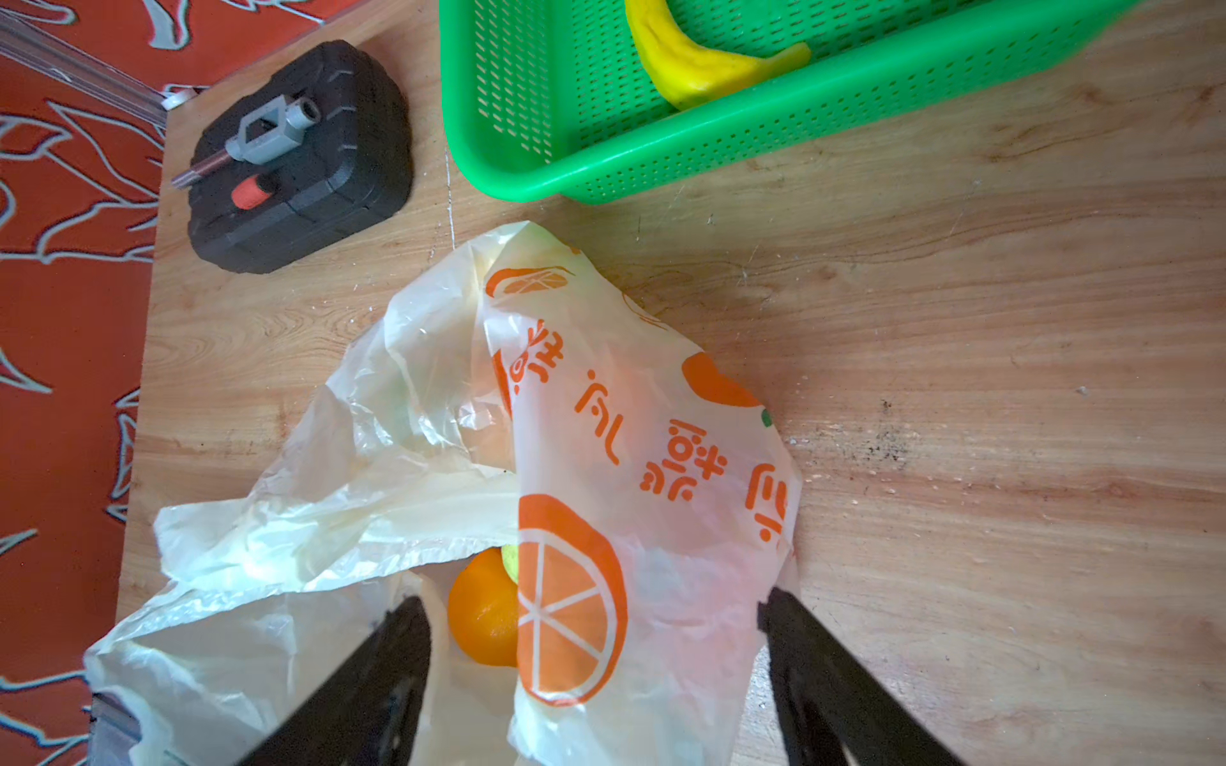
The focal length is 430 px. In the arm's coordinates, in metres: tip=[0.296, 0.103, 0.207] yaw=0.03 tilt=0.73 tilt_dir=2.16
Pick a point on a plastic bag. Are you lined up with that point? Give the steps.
Plastic bag: at (517, 368)
Going straight down, the gripper lands at: (728, 495)
Offset right in the image ≈ -0.062 m
Offset up in the image ≈ 0.062 m
Image right, in the arm's axes = (cos(yaw), sin(yaw)) = (cos(0.03), sin(0.03)) = (1.000, 0.030)
Image up, in the arm's axes = (-sin(yaw), cos(yaw)) = (-0.030, 1.000)
Move = offset right × image right + offset up × image up = -0.062 × (1.000, 0.030) + 0.062 × (-0.030, 1.000) = (-0.064, 0.060) m
Goal = tip + move = (0.296, 0.103) + (-0.064, 0.060) = (0.232, 0.163) m
Length of the move = √((-0.064)² + 0.060²) = 0.088 m
Lined up (within 0.02 m)? 0.088 ≥ 0.02, so no
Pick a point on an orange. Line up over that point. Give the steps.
Orange: at (572, 588)
Going straight down, the gripper lands at: (728, 495)
Offset right in the image ≈ -0.033 m
Offset up in the image ≈ -0.014 m
Image right, in the arm's axes = (cos(yaw), sin(yaw)) = (cos(0.03), sin(0.03)) = (1.000, 0.030)
Image up, in the arm's axes = (-sin(yaw), cos(yaw)) = (-0.030, 1.000)
Move = offset right × image right + offset up × image up = -0.033 × (1.000, 0.030) + (-0.014) × (-0.030, 1.000) = (-0.033, -0.015) m
Goal = tip + move = (0.296, 0.103) + (-0.033, -0.015) = (0.263, 0.088) m
Length of the move = √((-0.033)² + (-0.015)²) = 0.036 m
Lined up to begin with (within 0.02 m)? 0.036 ≥ 0.02, so no
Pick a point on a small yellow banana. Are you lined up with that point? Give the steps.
Small yellow banana: at (696, 75)
Going straight down, the gripper lands at: (728, 495)
Offset right in the image ≈ -0.003 m
Offset up in the image ≈ 0.239 m
Image right, in the arm's axes = (cos(yaw), sin(yaw)) = (cos(0.03), sin(0.03)) = (1.000, 0.030)
Image up, in the arm's axes = (-sin(yaw), cos(yaw)) = (-0.030, 1.000)
Move = offset right × image right + offset up × image up = -0.003 × (1.000, 0.030) + 0.239 × (-0.030, 1.000) = (-0.010, 0.239) m
Goal = tip + move = (0.296, 0.103) + (-0.010, 0.239) = (0.286, 0.342) m
Length of the move = √((-0.010)² + 0.239²) = 0.239 m
Lined up (within 0.02 m)? 0.239 ≥ 0.02, so no
